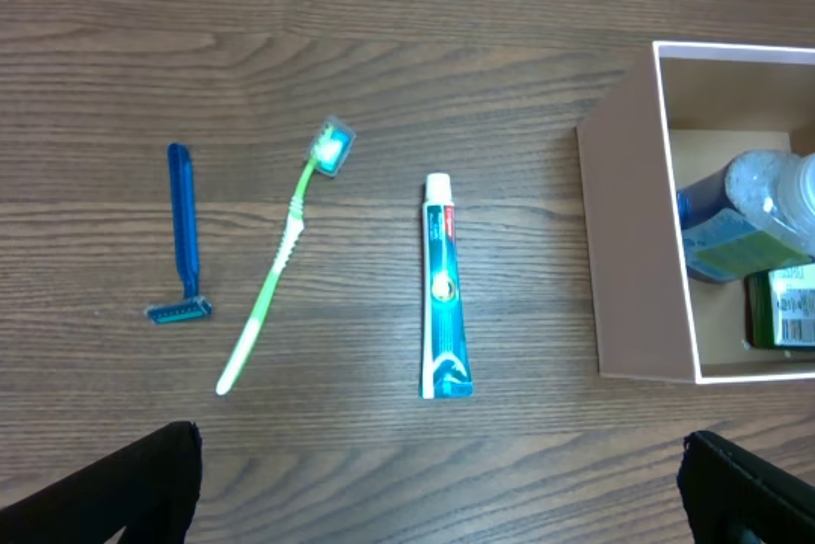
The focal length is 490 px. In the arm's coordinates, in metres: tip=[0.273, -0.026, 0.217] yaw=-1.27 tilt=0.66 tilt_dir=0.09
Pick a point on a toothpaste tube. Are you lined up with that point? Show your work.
Toothpaste tube: pixel (447, 377)
Where the gripper would land if lowered straight down: (386, 389)
Error right in the image: about 0.037 m
Error up in the image: about 0.008 m
Image right, in the arm's axes = (cos(yaw), sin(yaw)) = (cos(-1.27), sin(-1.27)) = (0.296, -0.955)
Image up, in the arm's axes = (-sin(yaw), cos(yaw)) = (0.955, 0.296)
Move = error right * image right + error up * image up = 0.037 * (0.296, -0.955) + 0.008 * (0.955, 0.296) = (0.019, -0.033) m
Goal = tip + move = (0.273, -0.026) + (0.019, -0.033) = (0.292, -0.059) m
Distance to move = sqrt(0.019^2 + (-0.033)^2) = 0.038 m
Lined up (within 0.02 m)? 0.038 >= 0.02, so no
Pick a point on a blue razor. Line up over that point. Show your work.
Blue razor: pixel (192, 309)
Where the gripper would land if lowered straight down: (386, 389)
Error right in the image: about -0.117 m
Error up in the image: about 0.046 m
Image right, in the arm's axes = (cos(yaw), sin(yaw)) = (cos(-1.27), sin(-1.27)) = (0.296, -0.955)
Image up, in the arm's axes = (-sin(yaw), cos(yaw)) = (0.955, 0.296)
Move = error right * image right + error up * image up = -0.117 * (0.296, -0.955) + 0.046 * (0.955, 0.296) = (0.009, 0.125) m
Goal = tip + move = (0.273, -0.026) + (0.009, 0.125) = (0.282, 0.099) m
Distance to move = sqrt(0.009^2 + 0.125^2) = 0.125 m
Lined up already (within 0.02 m)? 0.125 >= 0.02, so no
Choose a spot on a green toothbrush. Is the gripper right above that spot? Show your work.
Green toothbrush: pixel (329, 148)
Where the gripper would land if lowered straight down: (386, 389)
Error right in the image: about -0.042 m
Error up in the image: about 0.154 m
Image right, in the arm's axes = (cos(yaw), sin(yaw)) = (cos(-1.27), sin(-1.27)) = (0.296, -0.955)
Image up, in the arm's axes = (-sin(yaw), cos(yaw)) = (0.955, 0.296)
Move = error right * image right + error up * image up = -0.042 * (0.296, -0.955) + 0.154 * (0.955, 0.296) = (0.135, 0.086) m
Goal = tip + move = (0.273, -0.026) + (0.135, 0.086) = (0.408, 0.060) m
Distance to move = sqrt(0.135^2 + 0.086^2) = 0.160 m
Lined up (within 0.02 m)? 0.160 >= 0.02, so no
